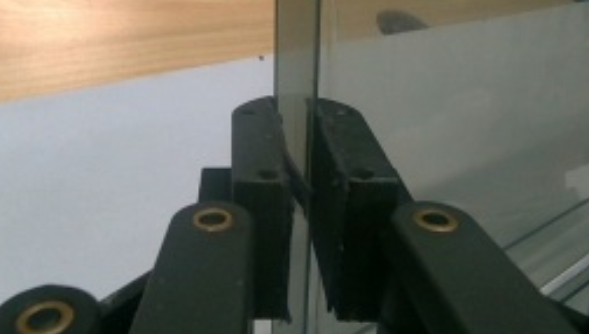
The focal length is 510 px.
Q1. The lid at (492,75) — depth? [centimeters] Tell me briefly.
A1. The lid at (492,75) has a depth from the camera of 18.3 cm.

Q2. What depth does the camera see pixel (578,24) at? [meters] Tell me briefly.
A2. Pixel (578,24) is at a depth of 0.198 m.

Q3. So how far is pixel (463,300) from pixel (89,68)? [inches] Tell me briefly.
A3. A string stretched from pixel (463,300) to pixel (89,68) would measure 9.0 in.

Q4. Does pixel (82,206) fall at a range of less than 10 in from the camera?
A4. Yes

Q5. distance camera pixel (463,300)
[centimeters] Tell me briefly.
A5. The range from the camera to pixel (463,300) is 6.2 cm.

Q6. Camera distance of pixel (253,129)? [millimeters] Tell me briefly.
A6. From where the picture was taken, pixel (253,129) is about 102 mm away.

